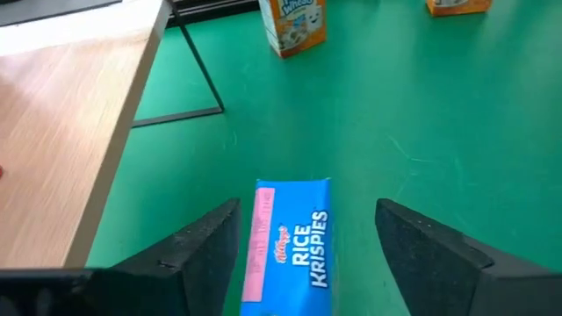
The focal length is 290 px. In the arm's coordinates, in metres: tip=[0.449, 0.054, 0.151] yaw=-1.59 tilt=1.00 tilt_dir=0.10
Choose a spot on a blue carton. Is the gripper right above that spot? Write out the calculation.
Blue carton: pixel (287, 280)
Spot straight below the gripper: (315, 234)
Error right in the image ≈ -0.014 m
Error up in the image ≈ -0.019 m
Image right, in the arm's axes = (cos(yaw), sin(yaw)) = (cos(-1.59), sin(-1.59)) = (-0.019, -1.000)
Image up, in the arm's axes = (-sin(yaw), cos(yaw)) = (1.000, -0.019)
Move = error right × image right + error up × image up = -0.014 × (-0.019, -1.000) + (-0.019) × (1.000, -0.019) = (-0.019, 0.014) m
Goal = tip + move = (0.449, 0.054) + (-0.019, 0.014) = (0.430, 0.068) m
Distance to move = √((-0.019)² + 0.014²) = 0.024 m
Lined up (within 0.02 m)? 0.024 ≥ 0.02, so no
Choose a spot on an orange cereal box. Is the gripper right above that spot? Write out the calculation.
Orange cereal box: pixel (293, 17)
Spot straight below the gripper: (315, 234)
Error right in the image ≈ -0.011 m
Error up in the image ≈ 0.303 m
Image right, in the arm's axes = (cos(yaw), sin(yaw)) = (cos(-1.59), sin(-1.59)) = (-0.019, -1.000)
Image up, in the arm's axes = (-sin(yaw), cos(yaw)) = (1.000, -0.019)
Move = error right × image right + error up × image up = -0.011 × (-0.019, -1.000) + 0.303 × (1.000, -0.019) = (0.303, 0.005) m
Goal = tip + move = (0.449, 0.054) + (0.303, 0.005) = (0.752, 0.059) m
Distance to move = √(0.303² + 0.005²) = 0.303 m
Lined up (within 0.02 m)? 0.303 ≥ 0.02, so no
